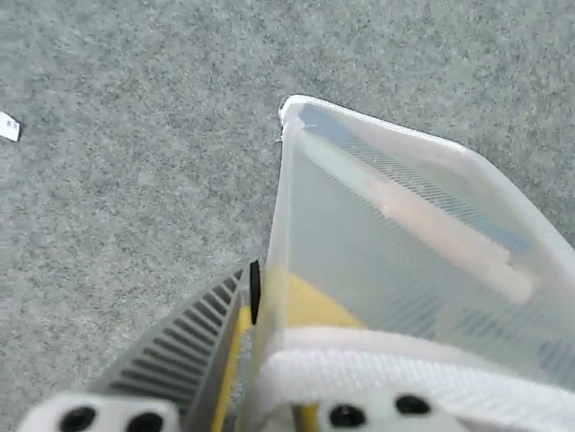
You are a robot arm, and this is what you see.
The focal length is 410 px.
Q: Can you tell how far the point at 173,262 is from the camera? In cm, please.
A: 25.9
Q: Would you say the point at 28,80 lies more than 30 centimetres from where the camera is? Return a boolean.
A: false
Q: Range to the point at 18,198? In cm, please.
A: 24.1
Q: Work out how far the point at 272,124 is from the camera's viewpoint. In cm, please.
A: 25.0
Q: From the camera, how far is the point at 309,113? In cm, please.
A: 23.2
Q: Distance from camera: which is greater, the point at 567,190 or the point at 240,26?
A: point at 567,190
